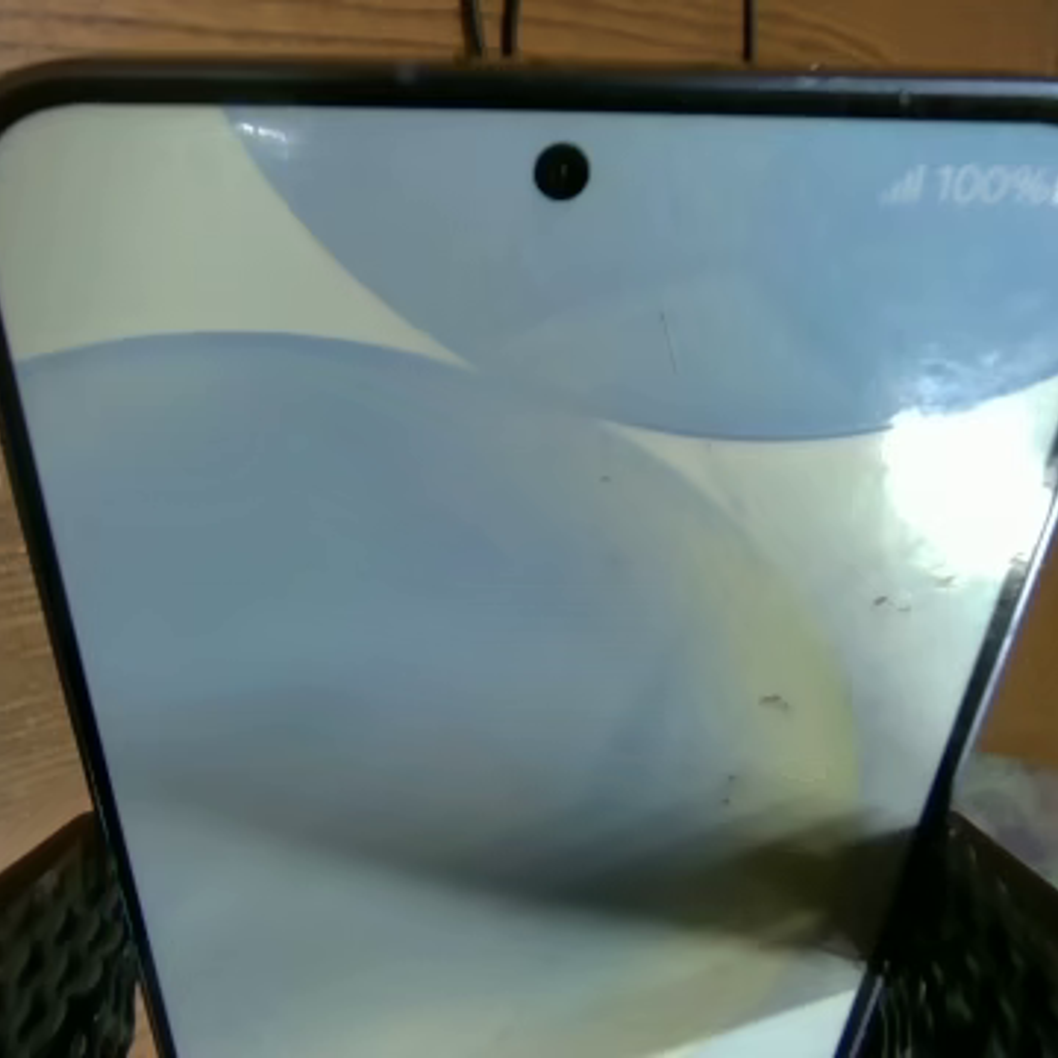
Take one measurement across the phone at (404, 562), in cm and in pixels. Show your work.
True size ≈ 7.5 cm
Endpoints: (32, 558), (1034, 570)
Size in the image = √((1034 - 32)² + (570 - 558)²) = 1002 px
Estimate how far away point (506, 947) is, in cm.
9.2
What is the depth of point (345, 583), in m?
0.072
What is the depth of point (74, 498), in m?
0.068
